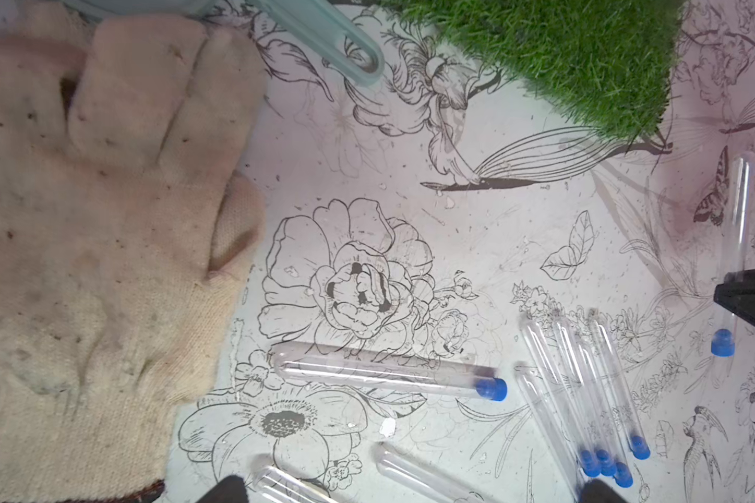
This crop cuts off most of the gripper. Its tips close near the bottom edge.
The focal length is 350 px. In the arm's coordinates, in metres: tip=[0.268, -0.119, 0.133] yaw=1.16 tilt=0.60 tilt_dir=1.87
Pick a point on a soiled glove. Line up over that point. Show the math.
Soiled glove: at (79, 253)
Going straight down, the gripper lands at: (318, 372)
Gap right in the image: about -0.097 m
Gap up in the image: about 0.063 m
Image right, in the arm's axes = (cos(yaw), sin(yaw)) = (cos(1.16), sin(1.16)) = (0.399, 0.917)
Image up, in the arm's axes = (-sin(yaw), cos(yaw)) = (-0.917, 0.399)
Move = gap right * image right + gap up * image up = -0.097 * (0.399, 0.917) + 0.063 * (-0.917, 0.399) = (-0.096, -0.064) m
Target = tip + move = (0.268, -0.119) + (-0.096, -0.064) = (0.172, -0.183) m
Length of the move = sqrt((-0.096)^2 + (-0.064)^2) = 0.115 m
Lined up to begin with (within 0.02 m)? 0.115 >= 0.02, so no
